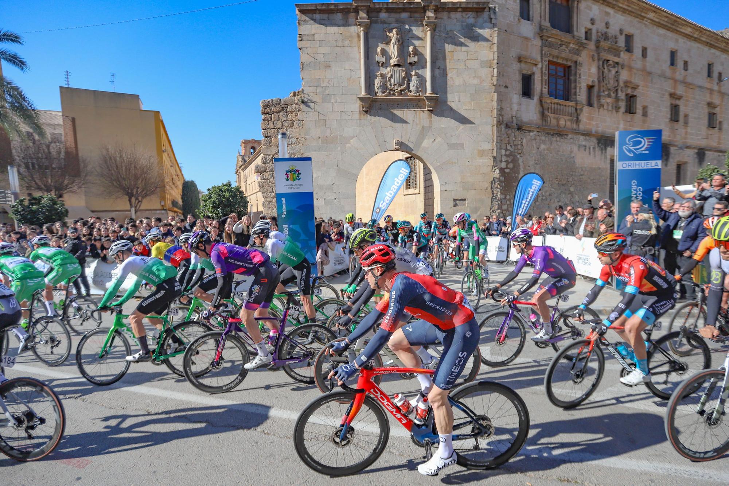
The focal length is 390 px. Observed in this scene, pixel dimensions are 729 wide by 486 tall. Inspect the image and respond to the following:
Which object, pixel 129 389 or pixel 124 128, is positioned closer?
pixel 129 389

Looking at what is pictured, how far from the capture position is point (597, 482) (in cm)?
287

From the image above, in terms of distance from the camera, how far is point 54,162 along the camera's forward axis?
29359 millimetres

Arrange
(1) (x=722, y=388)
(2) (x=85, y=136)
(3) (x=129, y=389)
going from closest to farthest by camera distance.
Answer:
(1) (x=722, y=388)
(3) (x=129, y=389)
(2) (x=85, y=136)

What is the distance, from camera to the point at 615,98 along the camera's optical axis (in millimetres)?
23453

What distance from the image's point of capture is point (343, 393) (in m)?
2.93

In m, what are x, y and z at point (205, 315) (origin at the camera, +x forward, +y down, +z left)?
(5.10, 0.96, 2.09)

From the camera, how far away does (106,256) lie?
34.7 ft

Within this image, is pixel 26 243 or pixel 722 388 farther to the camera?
pixel 26 243

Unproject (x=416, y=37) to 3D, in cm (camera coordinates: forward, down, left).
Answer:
(1784, -949, -238)

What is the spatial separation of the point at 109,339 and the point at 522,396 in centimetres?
505

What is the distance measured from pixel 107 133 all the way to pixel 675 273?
42.5 meters

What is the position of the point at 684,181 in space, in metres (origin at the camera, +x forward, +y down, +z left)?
(28.75, -4.55, -23.78)

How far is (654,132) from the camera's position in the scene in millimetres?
8945

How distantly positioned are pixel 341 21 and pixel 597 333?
58.1 ft

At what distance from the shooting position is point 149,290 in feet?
31.6

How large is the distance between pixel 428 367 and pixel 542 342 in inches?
82.6

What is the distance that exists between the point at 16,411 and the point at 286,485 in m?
2.52

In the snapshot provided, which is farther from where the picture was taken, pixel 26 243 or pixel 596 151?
pixel 596 151

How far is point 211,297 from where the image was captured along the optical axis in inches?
229

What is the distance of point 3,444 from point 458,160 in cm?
1791

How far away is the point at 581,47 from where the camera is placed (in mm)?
21844

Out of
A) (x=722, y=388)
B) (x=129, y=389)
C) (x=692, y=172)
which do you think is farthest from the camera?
(x=692, y=172)
